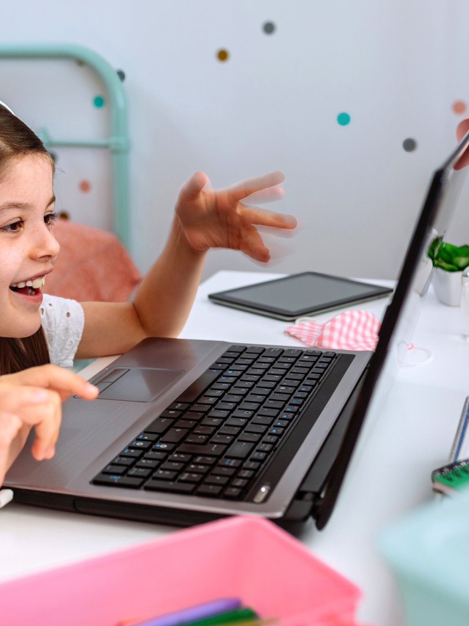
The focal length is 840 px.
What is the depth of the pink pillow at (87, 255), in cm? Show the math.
Edge pixels: (47, 275), (141, 275)
True span: about 21.5 cm
Apparent span = 141 - 47 = 94 px
Distance from the camera = focal length * true span / apparent span = 840 * 21.5 / 94 = 192.1 cm
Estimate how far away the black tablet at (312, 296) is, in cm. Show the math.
Edge pixels: (209, 298), (392, 289)
True span: about 27.8 cm
Apparent span = sqrt((392 - 209)^2 + (298 - 289)^2) = 183 px
Distance from the camera = focal length * true span / apparent span = 840 * 27.8 / 183 = 127.6 cm
